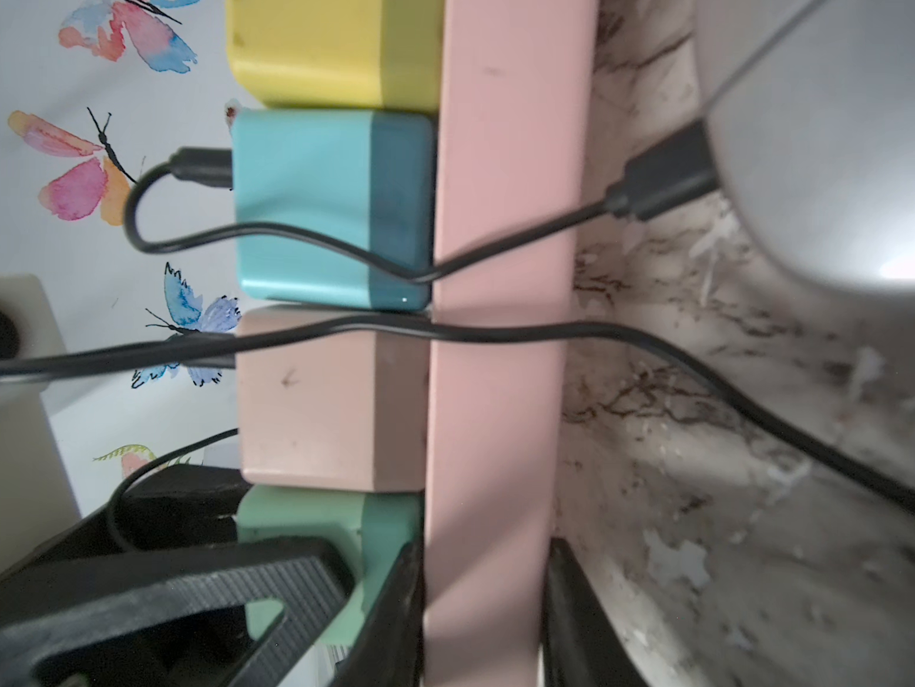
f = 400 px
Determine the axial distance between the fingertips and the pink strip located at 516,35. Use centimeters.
Estimated 2.2cm.

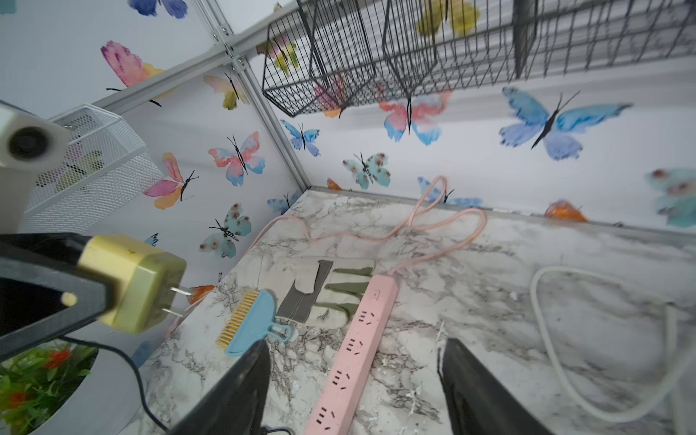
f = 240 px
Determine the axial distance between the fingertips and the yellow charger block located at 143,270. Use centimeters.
Estimated 4.3cm.

